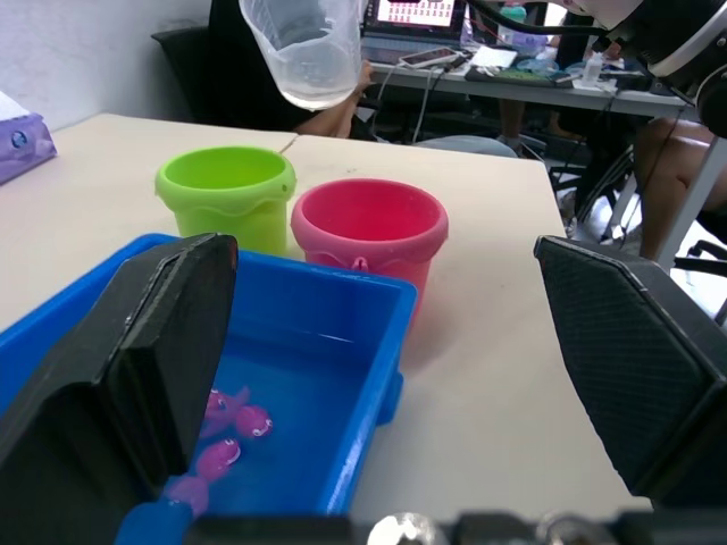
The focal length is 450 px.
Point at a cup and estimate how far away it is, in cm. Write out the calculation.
Location: (233, 192)
Endpoints: (156, 184), (285, 204)
Size in the image = √((285 − 156)² + (204 − 184)²) = 131 px
Real size ≈ 9.8 cm
Distance from the camera = focal length × real size ÷ size in the image = 450 × 9.8 ÷ 131 = 33.7 cm
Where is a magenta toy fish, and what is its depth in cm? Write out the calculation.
Location: (216, 460)
Endpoints: (206, 447), (229, 469)
Size in the image = √((229 − 206)² + (469 − 447)²) = 32 px
Real size ≈ 1.6 cm
Distance from the camera = focal length × real size ÷ size in the image = 450 × 1.6 ÷ 32 = 22.5 cm
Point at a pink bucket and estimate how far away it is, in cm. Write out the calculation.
Location: (384, 227)
Endpoints: (301, 197), (433, 256)
Size in the image = √((433 − 301)² + (256 − 197)²) = 145 px
Real size ≈ 10.6 cm
Distance from the camera = focal length × real size ÷ size in the image = 450 × 10.6 ÷ 145 = 32.9 cm
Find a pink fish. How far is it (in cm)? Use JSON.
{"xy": [190, 491], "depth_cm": 21.2}
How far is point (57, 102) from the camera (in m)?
0.71
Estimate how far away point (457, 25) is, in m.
1.31
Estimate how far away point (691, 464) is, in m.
0.06
